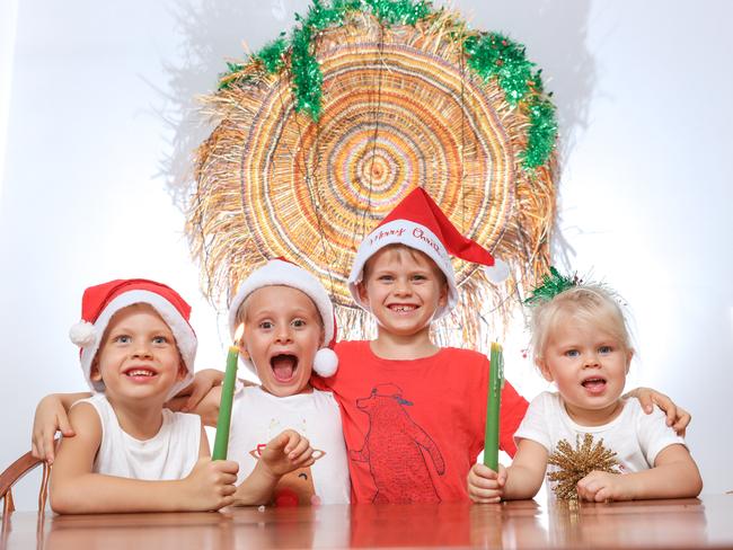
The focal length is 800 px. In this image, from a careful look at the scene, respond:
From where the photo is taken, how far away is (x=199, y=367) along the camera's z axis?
2379 mm

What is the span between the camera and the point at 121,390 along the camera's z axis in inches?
50.5

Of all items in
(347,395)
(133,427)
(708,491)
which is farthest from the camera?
(708,491)

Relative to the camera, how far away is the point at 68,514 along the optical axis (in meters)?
1.00

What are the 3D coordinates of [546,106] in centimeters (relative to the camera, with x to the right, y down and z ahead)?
(53, -50, 234)

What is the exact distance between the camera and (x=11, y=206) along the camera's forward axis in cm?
251

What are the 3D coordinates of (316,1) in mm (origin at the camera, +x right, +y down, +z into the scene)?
(-147, -803, 2340)

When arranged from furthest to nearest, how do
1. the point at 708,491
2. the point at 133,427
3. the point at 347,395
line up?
the point at 708,491 > the point at 347,395 > the point at 133,427

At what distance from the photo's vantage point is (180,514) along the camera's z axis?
865 mm

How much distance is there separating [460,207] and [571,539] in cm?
193

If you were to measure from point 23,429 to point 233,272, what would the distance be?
2.63 ft

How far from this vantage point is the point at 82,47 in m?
2.62

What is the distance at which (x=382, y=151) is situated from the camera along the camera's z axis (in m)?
2.39

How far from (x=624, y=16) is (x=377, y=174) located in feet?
3.13

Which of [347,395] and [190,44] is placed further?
[190,44]

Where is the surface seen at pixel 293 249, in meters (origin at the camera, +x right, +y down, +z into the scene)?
(-0.21, -0.07, 2.31)

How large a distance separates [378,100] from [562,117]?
1.89 ft

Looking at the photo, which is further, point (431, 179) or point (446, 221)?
point (431, 179)

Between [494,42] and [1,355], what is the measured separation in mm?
1764

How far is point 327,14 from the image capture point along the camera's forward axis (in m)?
2.36

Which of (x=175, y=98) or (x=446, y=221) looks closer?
(x=446, y=221)

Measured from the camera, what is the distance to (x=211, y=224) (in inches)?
93.2

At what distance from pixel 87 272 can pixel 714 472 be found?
196 cm
